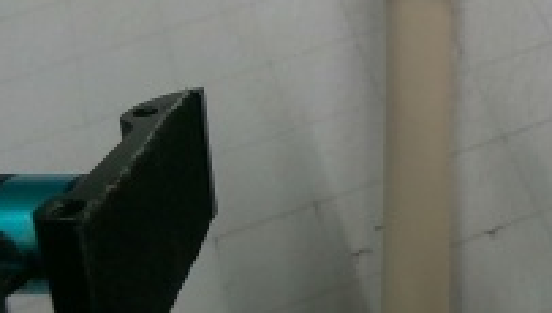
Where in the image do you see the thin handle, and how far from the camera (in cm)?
(414, 115), 14.0 cm

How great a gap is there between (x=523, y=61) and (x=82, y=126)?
11.2cm

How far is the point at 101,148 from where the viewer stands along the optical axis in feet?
0.503

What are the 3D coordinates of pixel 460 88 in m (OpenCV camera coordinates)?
(0.046, -0.017, 0.141)

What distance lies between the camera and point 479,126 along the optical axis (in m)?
0.137

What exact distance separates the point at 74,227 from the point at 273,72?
0.094 m

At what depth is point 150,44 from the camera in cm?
16.2

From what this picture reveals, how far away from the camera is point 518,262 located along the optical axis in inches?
4.93

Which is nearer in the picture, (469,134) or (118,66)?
(469,134)

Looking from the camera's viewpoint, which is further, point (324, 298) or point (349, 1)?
point (349, 1)

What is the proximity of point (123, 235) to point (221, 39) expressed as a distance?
0.094 meters

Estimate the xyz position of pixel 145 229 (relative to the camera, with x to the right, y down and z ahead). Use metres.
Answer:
(-0.016, 0.009, 0.078)

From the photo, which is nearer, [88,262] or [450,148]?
[88,262]

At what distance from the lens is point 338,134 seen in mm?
143

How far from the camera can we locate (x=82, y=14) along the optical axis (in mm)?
169

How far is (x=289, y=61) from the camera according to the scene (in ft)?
0.500

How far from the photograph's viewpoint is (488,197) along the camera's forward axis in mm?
131

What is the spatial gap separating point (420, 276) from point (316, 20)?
71 mm
